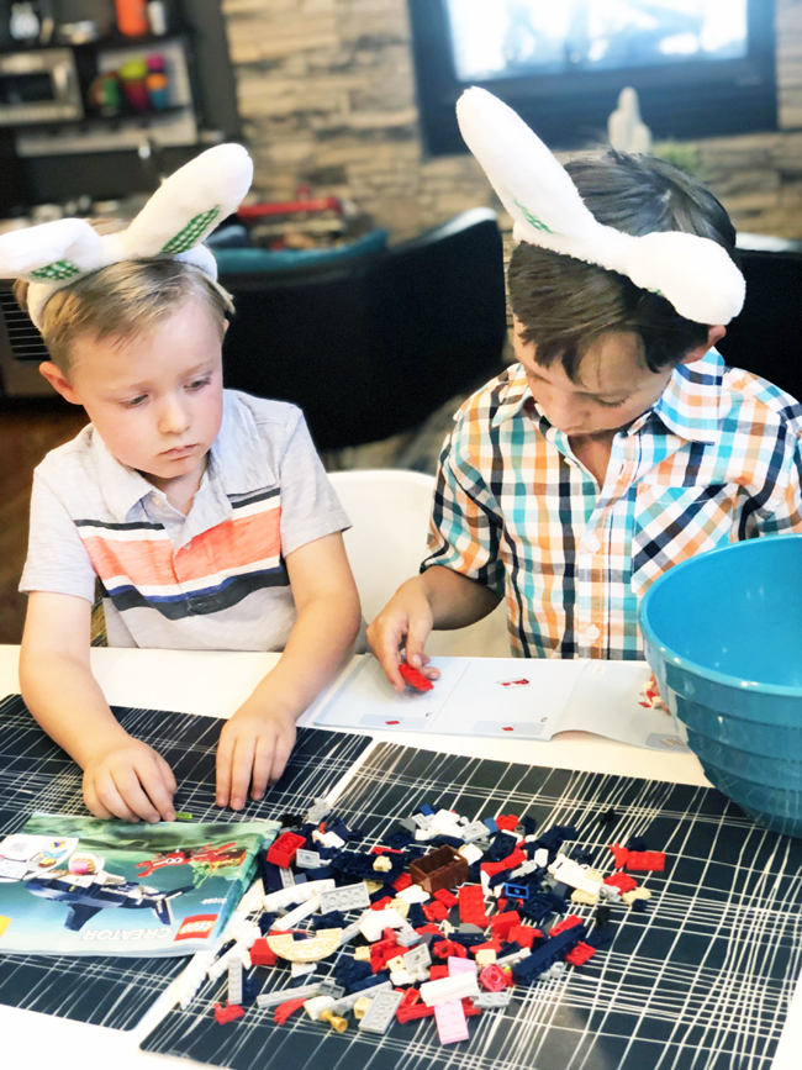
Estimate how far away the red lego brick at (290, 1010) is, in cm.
61.7
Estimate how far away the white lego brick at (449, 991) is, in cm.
61.1
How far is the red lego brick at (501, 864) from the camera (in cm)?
70.5
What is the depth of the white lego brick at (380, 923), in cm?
67.2
